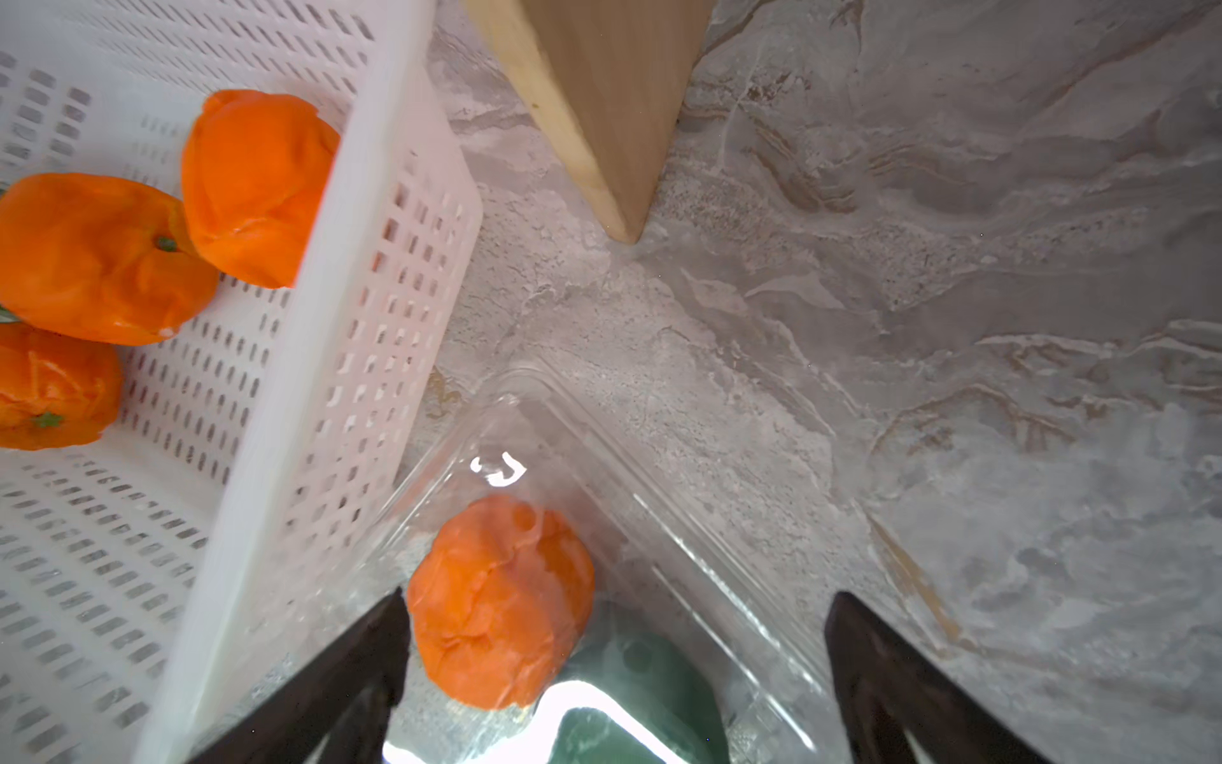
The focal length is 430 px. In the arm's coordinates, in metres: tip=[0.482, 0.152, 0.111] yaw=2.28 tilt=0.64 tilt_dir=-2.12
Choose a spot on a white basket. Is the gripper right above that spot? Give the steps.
White basket: at (248, 454)
Spot straight below the gripper: (662, 532)
Offset right in the picture ≈ -0.093 m
Offset up in the picture ≈ 0.033 m
Picture right, in the arm's axes = (cos(yaw), sin(yaw)) = (cos(2.28), sin(2.28)) = (-0.651, 0.759)
Picture up, in the arm's axes = (-sin(yaw), cos(yaw)) = (-0.759, -0.651)
Move = offset right × picture right + offset up × picture up = -0.093 × (-0.651, 0.759) + 0.033 × (-0.759, -0.651) = (0.035, -0.092) m
New position = tip + move = (0.482, 0.152) + (0.035, -0.092) = (0.517, 0.060) m
Distance to move = √(0.035² + (-0.092)²) = 0.098 m
Lined up (within 0.02 m)? 0.098 ≥ 0.02, so no
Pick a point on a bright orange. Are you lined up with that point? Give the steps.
Bright orange: at (261, 144)
Spot straight below the gripper: (662, 532)
Offset right in the picture ≈ -0.150 m
Offset up in the picture ≈ 0.145 m
Picture right, in the arm's axes = (cos(yaw), sin(yaw)) = (cos(2.28), sin(2.28)) = (-0.651, 0.759)
Picture up, in the arm's axes = (-sin(yaw), cos(yaw)) = (-0.759, -0.651)
Move = offset right × picture right + offset up × picture up = -0.150 × (-0.651, 0.759) + 0.145 × (-0.759, -0.651) = (-0.012, -0.208) m
New position = tip + move = (0.482, 0.152) + (-0.012, -0.208) = (0.470, -0.056) m
Distance to move = √((-0.012)² + (-0.208)²) = 0.208 m
Lined up (within 0.02 m)? 0.208 ≥ 0.02, so no
